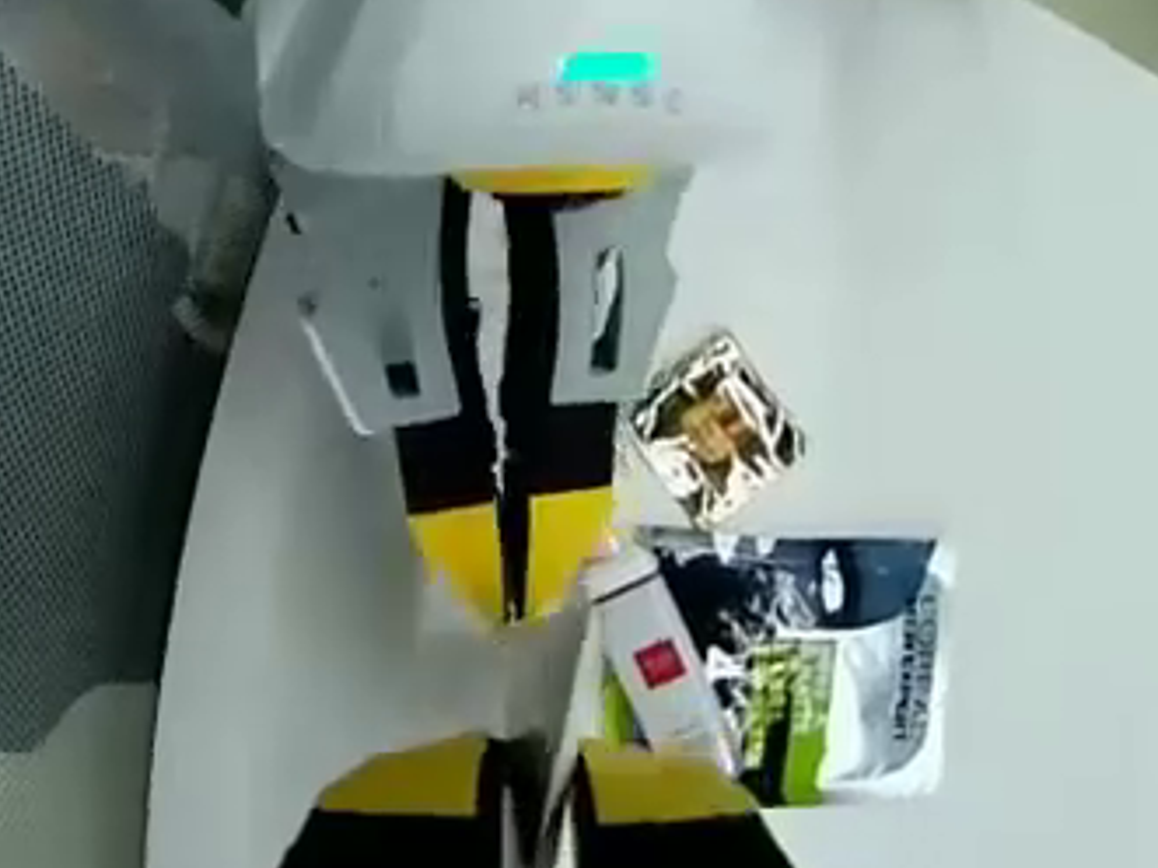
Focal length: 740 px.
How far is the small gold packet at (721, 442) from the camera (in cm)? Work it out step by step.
Physical span ≈ 6.3 cm
Edge pixels: (666, 368), (757, 492)
Span in the image = √((757 − 666)² + (492 − 368)²) = 154 px
Distance from the camera = focal length × physical span / span in the image = 740 × 6.3 / 154 = 30.3 cm
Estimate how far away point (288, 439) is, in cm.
27.8
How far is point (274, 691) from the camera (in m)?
0.254
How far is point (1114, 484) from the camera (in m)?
0.309
